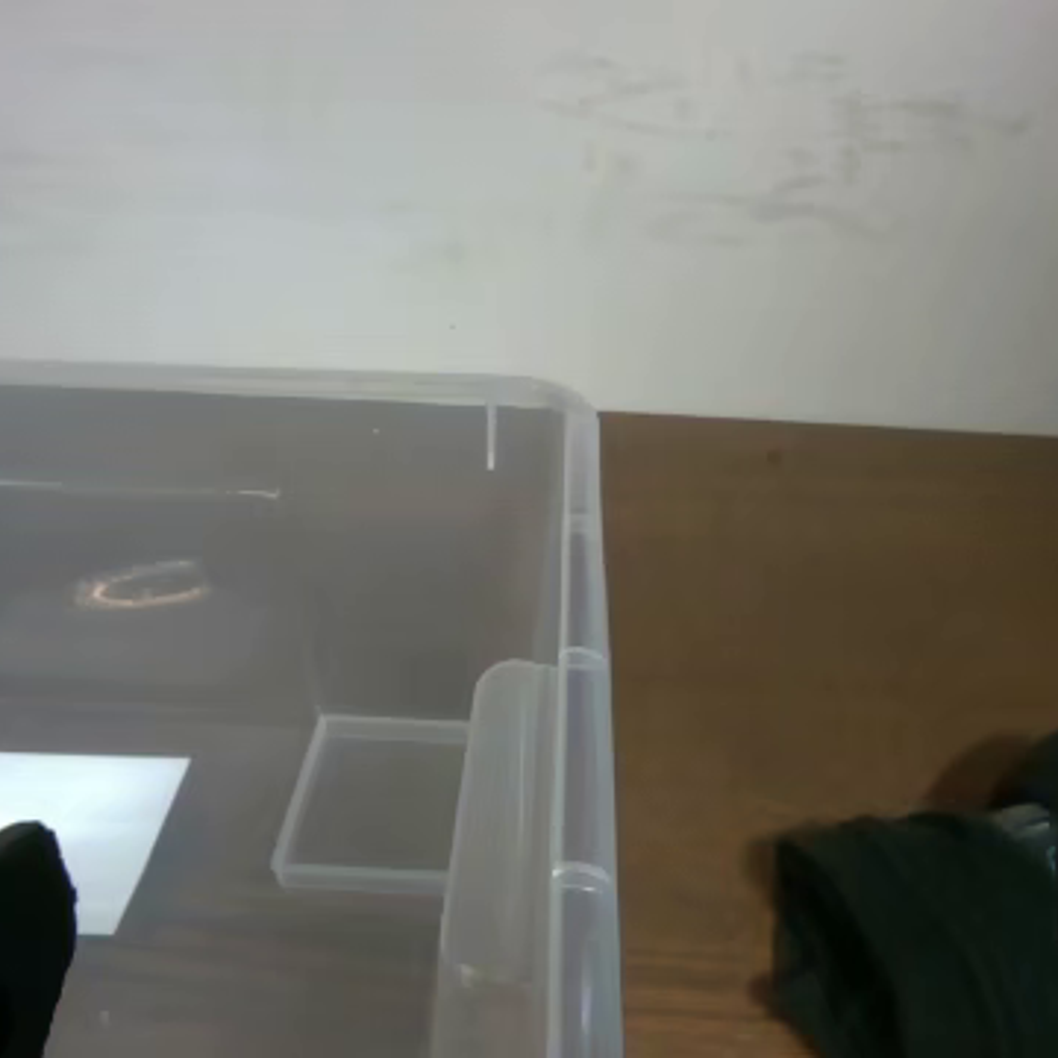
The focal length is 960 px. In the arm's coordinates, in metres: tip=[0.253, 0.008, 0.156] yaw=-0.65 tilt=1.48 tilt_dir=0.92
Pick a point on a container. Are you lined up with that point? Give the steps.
Container: pixel (174, 612)
Spot straight below the gripper: below the picture
Gap right in the picture ≈ -0.120 m
Gap up in the picture ≈ 0.207 m
Picture right, in the arm's axes = (cos(yaw), sin(yaw)) = (cos(-0.65), sin(-0.65)) = (0.796, -0.605)
Picture up, in the arm's axes = (-sin(yaw), cos(yaw)) = (0.605, 0.796)
Move = gap right × picture right + gap up × picture up = -0.120 × (0.796, -0.605) + 0.207 × (0.605, 0.796) = (0.030, 0.237) m
New position = tip + move = (0.253, 0.008) + (0.030, 0.237) = (0.283, 0.245) m
Distance to move = √(0.030² + 0.237²) = 0.239 m
Lined up (within 0.02 m)? 0.239 ≥ 0.02, so no
